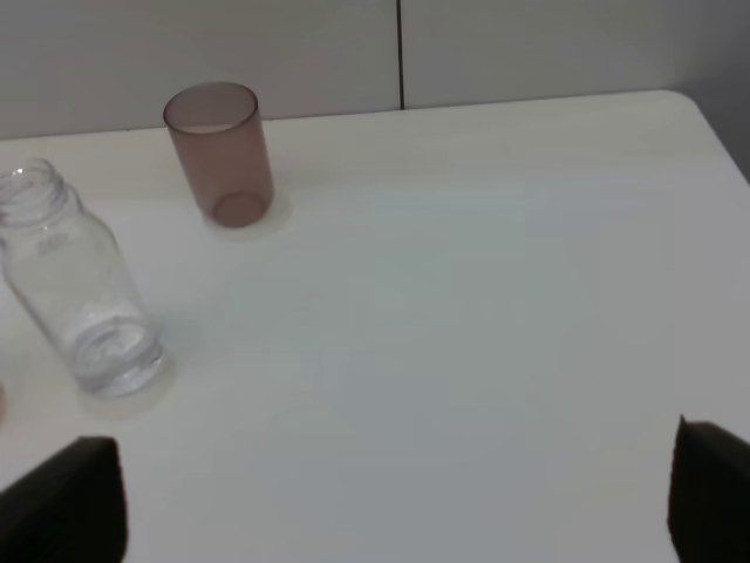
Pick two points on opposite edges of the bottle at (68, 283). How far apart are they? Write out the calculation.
Physical span ≈ 6.0 cm
Endpoints: (28, 312), (118, 248)
Apparent span = √((118 - 28)² + (312 - 248)²) = 110 px
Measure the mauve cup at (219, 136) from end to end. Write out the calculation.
Physical span ≈ 11.5 cm
Endpoints: (202, 85), (248, 224)
Apparent span = √((248 - 202)² + (224 - 85)²) = 146 px
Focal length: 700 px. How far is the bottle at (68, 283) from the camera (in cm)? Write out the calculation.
Depth = focal length · physical span / apparent span = 700 · 6.0 / 110 = 38.2 cm
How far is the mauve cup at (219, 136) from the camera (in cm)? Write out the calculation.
Depth = focal length · physical span / apparent span = 700 · 11.5 / 146 = 55.1 cm
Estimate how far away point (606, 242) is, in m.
0.541
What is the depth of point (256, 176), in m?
0.566
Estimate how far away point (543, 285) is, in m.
0.513
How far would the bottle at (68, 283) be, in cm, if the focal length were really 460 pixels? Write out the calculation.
Depth = focal length · physical span / apparent span = 460 · 6.0 / 110 = 25.1 cm
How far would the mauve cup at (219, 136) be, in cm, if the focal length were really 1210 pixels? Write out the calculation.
Depth = focal length · physical span / apparent span = 1210 · 11.5 / 146 = 95.3 cm
